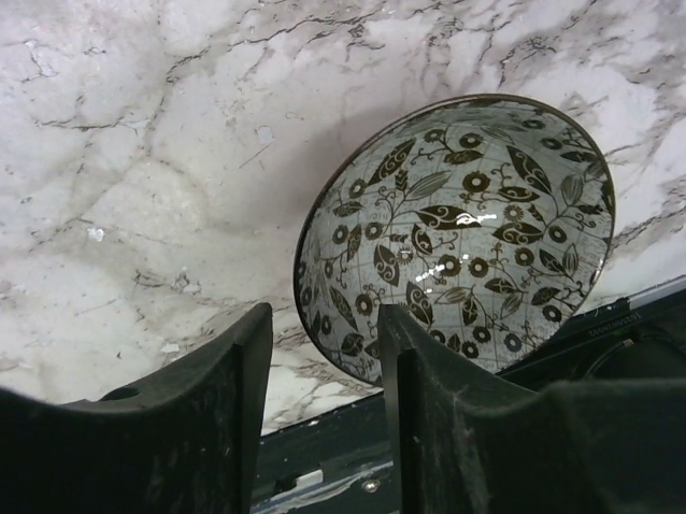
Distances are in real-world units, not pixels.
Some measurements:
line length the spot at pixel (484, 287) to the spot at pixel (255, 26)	14.4 cm
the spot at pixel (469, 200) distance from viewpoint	18.7 cm
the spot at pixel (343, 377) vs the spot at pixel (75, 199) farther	the spot at pixel (343, 377)
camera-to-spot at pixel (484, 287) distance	19.5 cm
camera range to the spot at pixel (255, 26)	15.2 cm
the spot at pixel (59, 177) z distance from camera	16.5 cm
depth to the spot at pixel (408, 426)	10.2 cm
